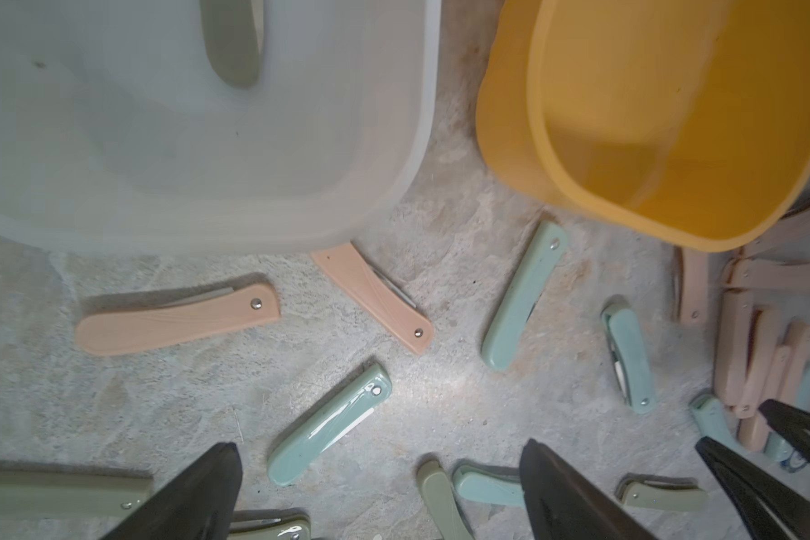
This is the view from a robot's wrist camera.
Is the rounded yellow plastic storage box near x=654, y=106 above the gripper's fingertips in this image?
Yes.
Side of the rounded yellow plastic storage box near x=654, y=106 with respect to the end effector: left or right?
The lateral correction needed for the rounded yellow plastic storage box near x=654, y=106 is to the right.
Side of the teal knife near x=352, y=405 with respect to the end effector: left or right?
The lateral correction needed for the teal knife near x=352, y=405 is to the left.
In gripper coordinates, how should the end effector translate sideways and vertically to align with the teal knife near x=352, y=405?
To line the gripper up with the teal knife near x=352, y=405 in its own frame, it should move 19 millimeters left and 65 millimeters down.
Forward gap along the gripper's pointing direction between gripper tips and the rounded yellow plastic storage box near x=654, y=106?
Measured along the approach axis, the fingertips are short of the rounded yellow plastic storage box near x=654, y=106 by 154 millimeters.
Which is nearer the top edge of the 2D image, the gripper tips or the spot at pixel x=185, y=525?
The gripper tips are closer to the top edge than the spot at pixel x=185, y=525.
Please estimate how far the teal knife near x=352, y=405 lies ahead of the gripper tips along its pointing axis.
In the gripper's forward direction, the gap from the tips to the teal knife near x=352, y=405 measures 77 millimeters.
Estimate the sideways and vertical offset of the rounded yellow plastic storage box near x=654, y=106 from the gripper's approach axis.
The in-plane displacement from the gripper axis to the rounded yellow plastic storage box near x=654, y=106 amounts to 170 millimeters right and 93 millimeters up.
